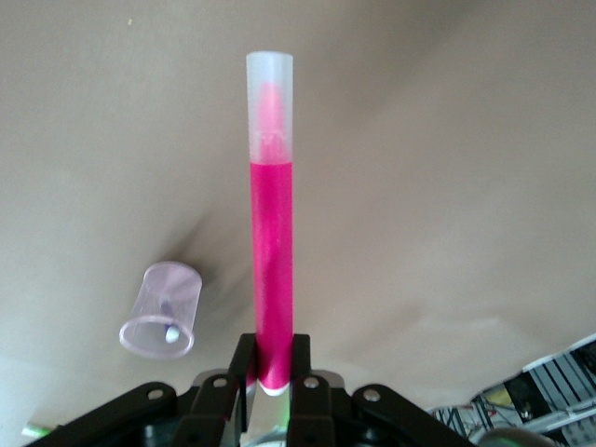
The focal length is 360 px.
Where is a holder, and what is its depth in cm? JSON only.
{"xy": [166, 312], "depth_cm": 44.3}
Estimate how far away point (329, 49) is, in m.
0.33
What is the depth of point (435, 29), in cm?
32.4
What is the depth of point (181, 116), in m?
0.37
